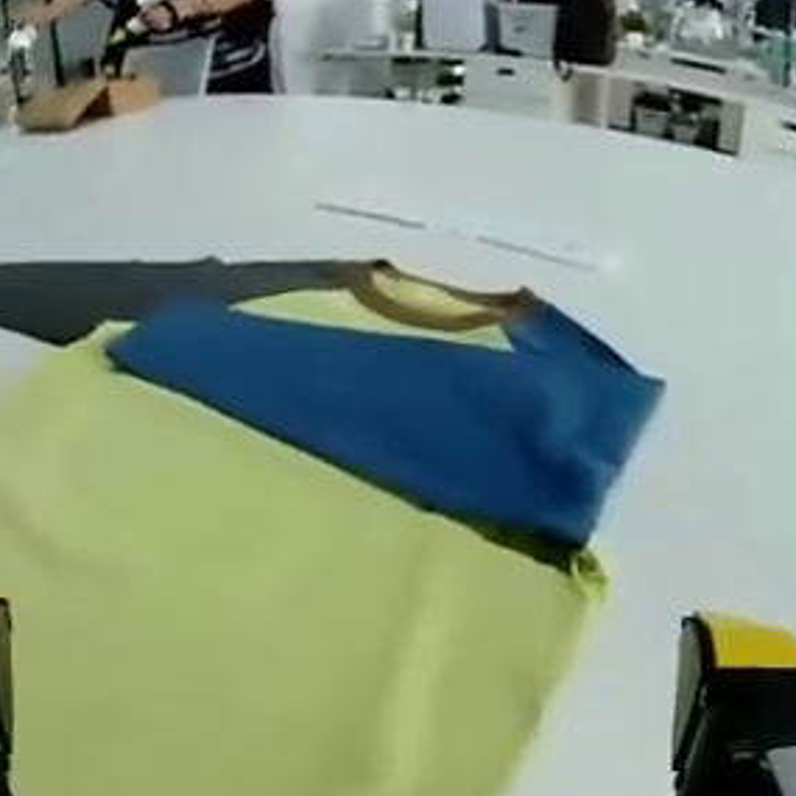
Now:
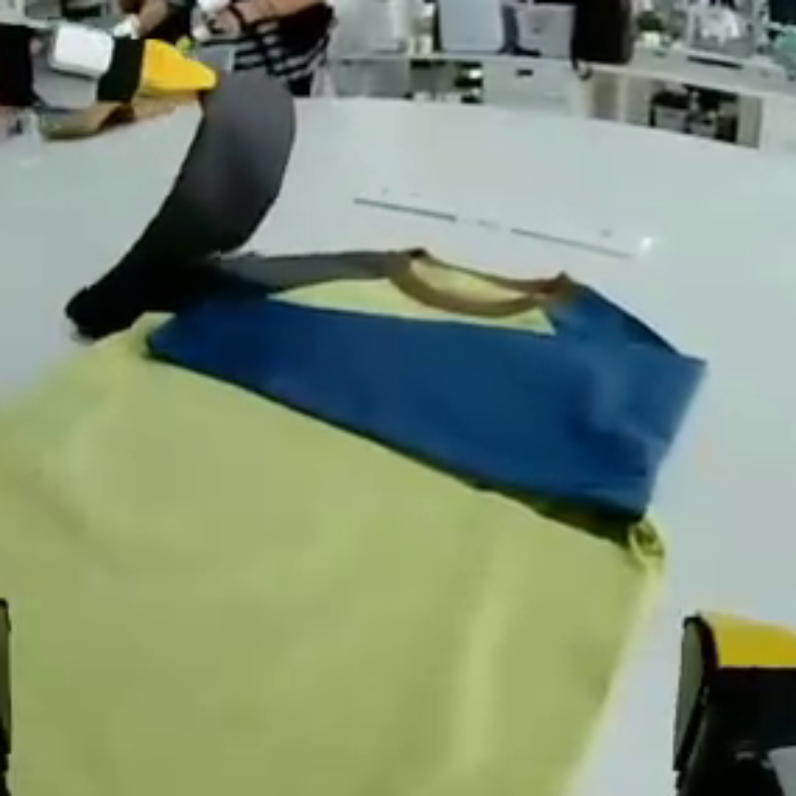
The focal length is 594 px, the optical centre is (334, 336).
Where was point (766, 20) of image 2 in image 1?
[752, 24]
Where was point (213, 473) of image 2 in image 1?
[167, 489]
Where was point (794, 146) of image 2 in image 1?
[774, 152]
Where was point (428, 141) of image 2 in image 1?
[401, 143]
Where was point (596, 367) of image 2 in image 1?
[551, 387]
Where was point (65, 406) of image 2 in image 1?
[27, 416]
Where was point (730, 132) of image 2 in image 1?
[711, 136]
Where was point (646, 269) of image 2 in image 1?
[612, 282]
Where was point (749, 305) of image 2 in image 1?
[714, 324]
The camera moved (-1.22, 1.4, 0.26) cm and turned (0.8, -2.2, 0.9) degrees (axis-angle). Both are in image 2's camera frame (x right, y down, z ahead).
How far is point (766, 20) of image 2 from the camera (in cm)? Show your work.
In image 1: (752, 24)
Lens distortion: too large to triangulate
Depth by eye ≈ 371.8 cm
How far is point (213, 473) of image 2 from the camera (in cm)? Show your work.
In image 1: (167, 489)
Lens distortion: too large to triangulate
Depth by eye ≈ 27.2 cm
